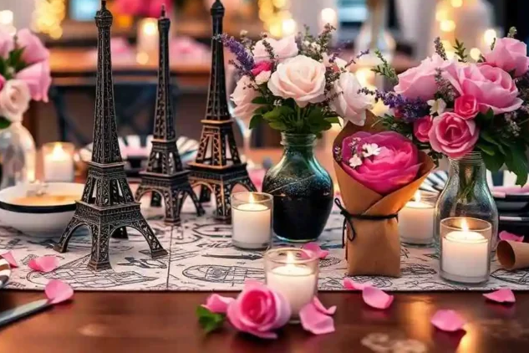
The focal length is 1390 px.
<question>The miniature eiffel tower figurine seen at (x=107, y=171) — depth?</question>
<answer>150.7 cm</answer>
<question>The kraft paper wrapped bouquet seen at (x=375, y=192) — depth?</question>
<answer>141.3 cm</answer>
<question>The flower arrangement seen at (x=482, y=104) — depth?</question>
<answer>139.0 cm</answer>
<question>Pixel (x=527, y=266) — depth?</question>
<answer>145.4 cm</answer>
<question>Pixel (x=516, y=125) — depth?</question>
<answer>140.1 cm</answer>
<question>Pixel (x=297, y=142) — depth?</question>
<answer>154.4 cm</answer>
